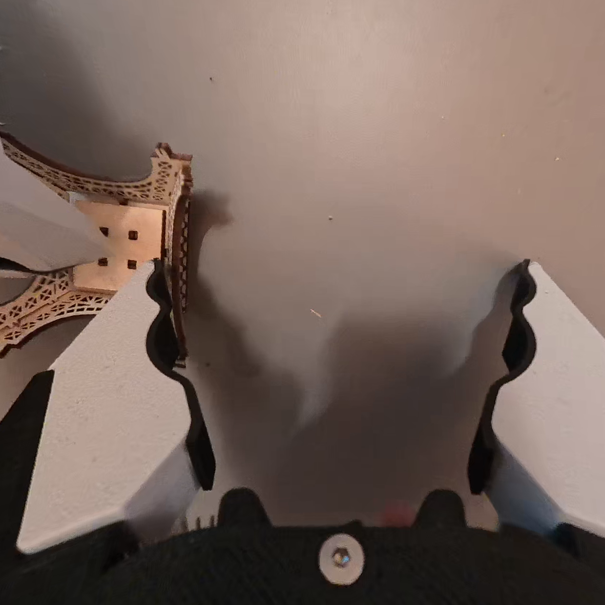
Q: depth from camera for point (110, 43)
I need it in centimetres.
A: 14.7 cm
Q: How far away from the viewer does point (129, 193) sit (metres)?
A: 0.143 m
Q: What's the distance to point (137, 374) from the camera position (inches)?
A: 3.4 in
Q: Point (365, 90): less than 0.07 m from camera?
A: no
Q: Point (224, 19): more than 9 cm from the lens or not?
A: yes
